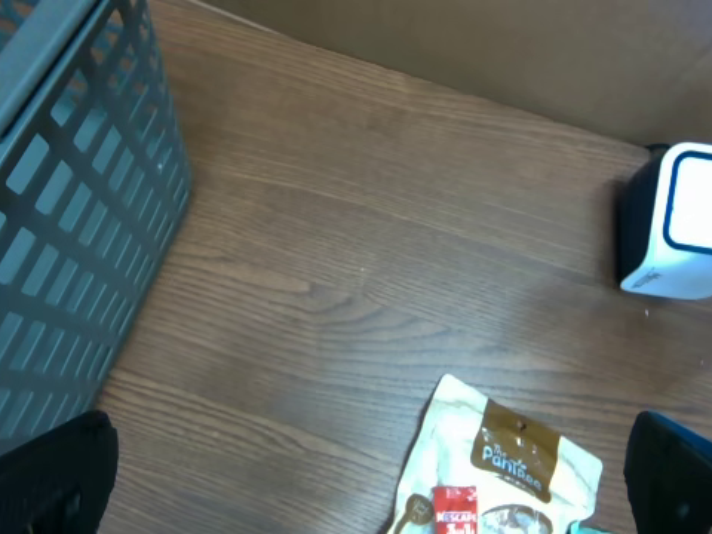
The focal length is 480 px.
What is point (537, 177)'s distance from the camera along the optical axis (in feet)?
1.596

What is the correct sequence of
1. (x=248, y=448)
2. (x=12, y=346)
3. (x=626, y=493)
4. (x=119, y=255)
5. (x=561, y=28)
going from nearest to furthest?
(x=626, y=493)
(x=12, y=346)
(x=119, y=255)
(x=248, y=448)
(x=561, y=28)

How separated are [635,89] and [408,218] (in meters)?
0.247

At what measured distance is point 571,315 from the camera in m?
0.443

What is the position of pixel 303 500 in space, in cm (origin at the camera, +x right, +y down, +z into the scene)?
(-4.2, 18.7, 38.4)

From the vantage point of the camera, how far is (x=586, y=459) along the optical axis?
1.318 ft

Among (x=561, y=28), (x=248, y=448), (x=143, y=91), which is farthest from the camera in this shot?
(x=561, y=28)

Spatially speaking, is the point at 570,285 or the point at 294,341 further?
the point at 570,285

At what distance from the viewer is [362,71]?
1.683 feet

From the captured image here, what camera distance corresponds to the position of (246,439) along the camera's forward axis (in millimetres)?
396

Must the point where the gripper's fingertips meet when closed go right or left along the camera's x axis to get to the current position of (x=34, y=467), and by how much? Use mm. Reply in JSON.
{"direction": "left", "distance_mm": 49}

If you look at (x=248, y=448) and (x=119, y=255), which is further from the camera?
(x=248, y=448)

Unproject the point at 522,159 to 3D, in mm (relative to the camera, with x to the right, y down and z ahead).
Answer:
(172, -110, 492)

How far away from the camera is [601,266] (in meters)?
0.460

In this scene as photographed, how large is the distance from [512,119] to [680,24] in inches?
6.42

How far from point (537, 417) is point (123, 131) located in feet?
1.257

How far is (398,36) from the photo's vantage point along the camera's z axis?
488 mm

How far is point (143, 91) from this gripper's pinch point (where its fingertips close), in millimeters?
266

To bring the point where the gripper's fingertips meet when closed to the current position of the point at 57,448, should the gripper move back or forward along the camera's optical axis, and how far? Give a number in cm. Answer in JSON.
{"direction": "back", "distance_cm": 1.8}

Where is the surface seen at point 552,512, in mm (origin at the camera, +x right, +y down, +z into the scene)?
(154, 192, 370)

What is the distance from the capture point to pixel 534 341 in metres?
0.434

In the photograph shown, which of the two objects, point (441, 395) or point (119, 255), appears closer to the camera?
point (119, 255)

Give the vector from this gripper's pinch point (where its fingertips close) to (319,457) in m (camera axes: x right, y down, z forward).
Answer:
(-0.030, 0.122, 0.299)

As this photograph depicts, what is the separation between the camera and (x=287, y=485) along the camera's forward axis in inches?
15.23

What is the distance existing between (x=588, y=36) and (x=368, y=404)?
374mm

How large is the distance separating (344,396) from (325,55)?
0.355 metres

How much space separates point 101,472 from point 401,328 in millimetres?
353
